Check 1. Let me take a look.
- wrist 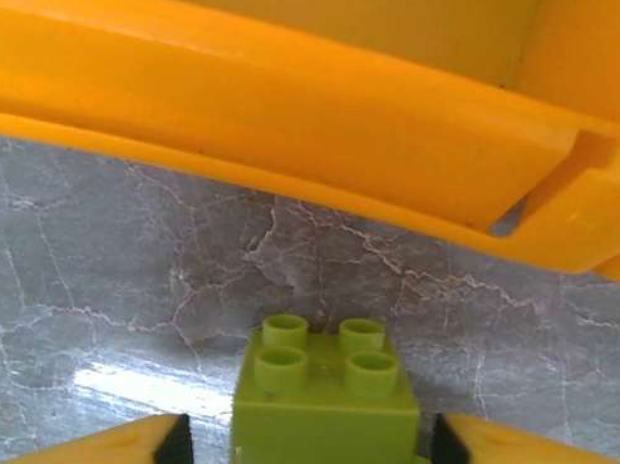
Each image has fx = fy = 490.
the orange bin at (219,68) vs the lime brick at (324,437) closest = orange bin
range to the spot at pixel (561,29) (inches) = 3.2
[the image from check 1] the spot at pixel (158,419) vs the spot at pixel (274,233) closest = spot at pixel (158,419)
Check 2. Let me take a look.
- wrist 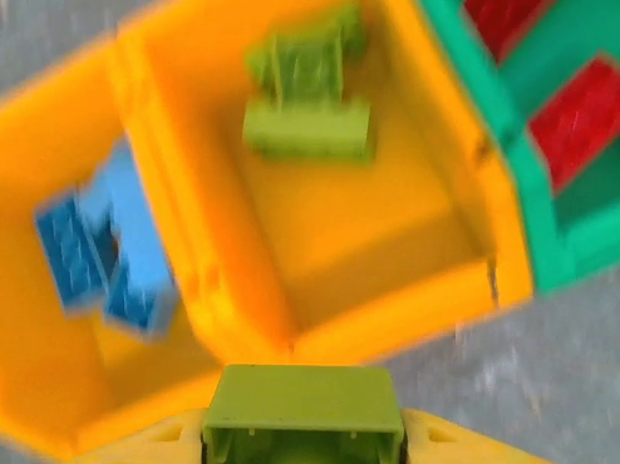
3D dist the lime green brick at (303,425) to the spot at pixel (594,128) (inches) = 8.2
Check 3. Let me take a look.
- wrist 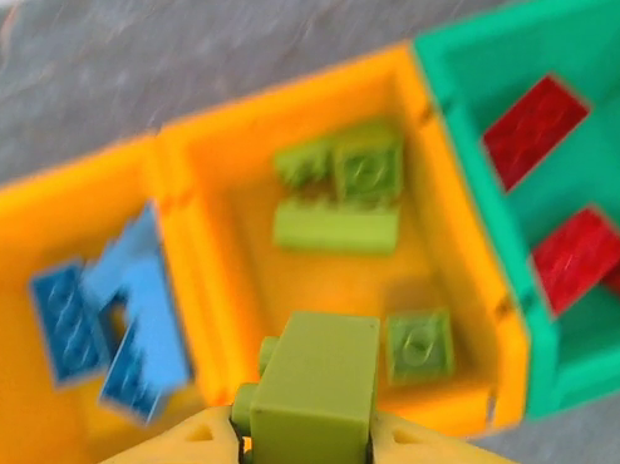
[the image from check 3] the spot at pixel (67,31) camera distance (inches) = 13.0
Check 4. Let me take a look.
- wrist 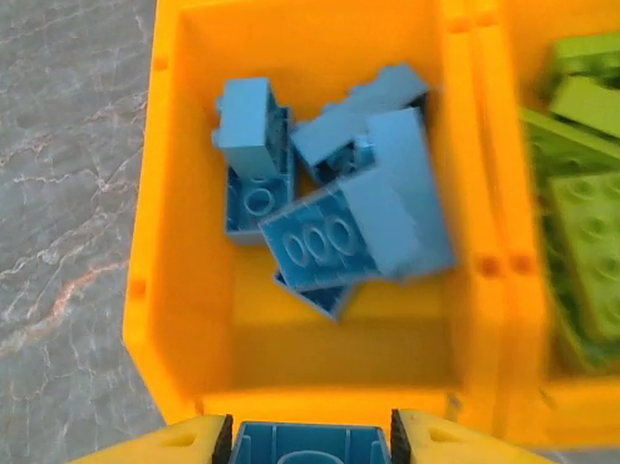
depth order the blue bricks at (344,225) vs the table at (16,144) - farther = table
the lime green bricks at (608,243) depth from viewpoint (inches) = 7.1
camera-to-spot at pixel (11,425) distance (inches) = 9.3
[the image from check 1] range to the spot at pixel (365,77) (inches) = 2.2
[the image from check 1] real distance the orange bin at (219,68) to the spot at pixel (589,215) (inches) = 1.9
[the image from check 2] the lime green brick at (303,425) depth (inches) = 3.0
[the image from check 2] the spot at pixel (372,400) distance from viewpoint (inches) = 3.3
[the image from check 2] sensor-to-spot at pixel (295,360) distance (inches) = 8.5
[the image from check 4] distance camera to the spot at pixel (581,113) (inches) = 8.0
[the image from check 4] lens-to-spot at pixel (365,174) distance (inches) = 7.1
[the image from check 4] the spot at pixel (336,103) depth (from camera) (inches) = 9.0
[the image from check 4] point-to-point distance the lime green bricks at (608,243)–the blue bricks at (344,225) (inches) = 3.9
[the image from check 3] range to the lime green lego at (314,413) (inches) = 2.8
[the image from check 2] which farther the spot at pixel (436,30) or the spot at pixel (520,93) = spot at pixel (520,93)
